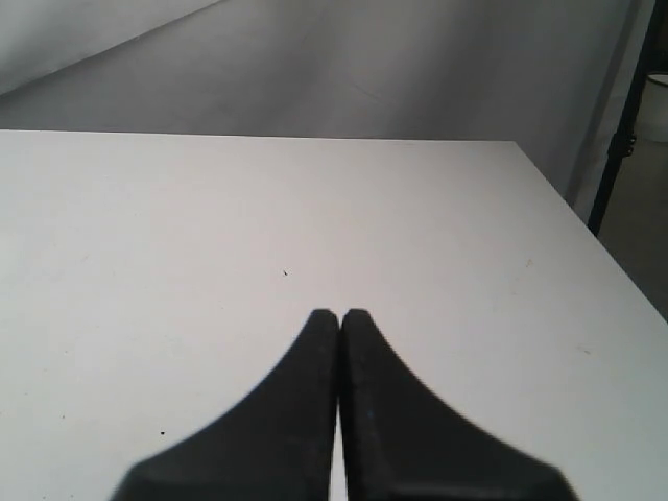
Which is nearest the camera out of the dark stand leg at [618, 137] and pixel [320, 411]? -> pixel [320, 411]
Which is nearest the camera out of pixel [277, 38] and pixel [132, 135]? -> pixel [132, 135]
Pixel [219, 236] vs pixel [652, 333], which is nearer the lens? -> pixel [652, 333]
